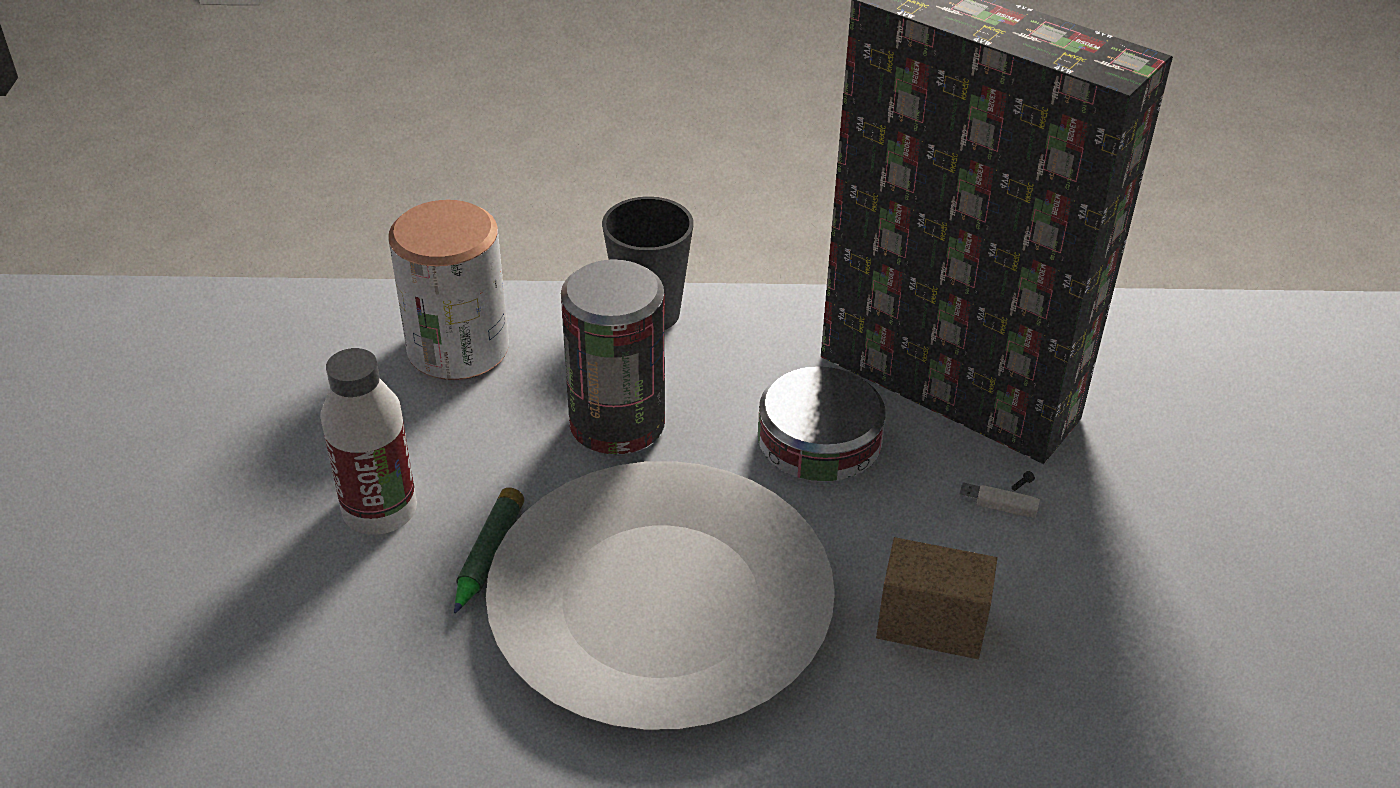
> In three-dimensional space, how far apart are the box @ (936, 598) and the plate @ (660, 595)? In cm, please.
17.0 centimetres
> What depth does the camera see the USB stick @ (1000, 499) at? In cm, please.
96.2 centimetres
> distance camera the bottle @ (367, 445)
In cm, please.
89.4 centimetres
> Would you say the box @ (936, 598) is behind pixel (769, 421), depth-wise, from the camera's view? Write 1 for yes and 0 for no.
0
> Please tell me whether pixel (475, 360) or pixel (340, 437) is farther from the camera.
pixel (475, 360)
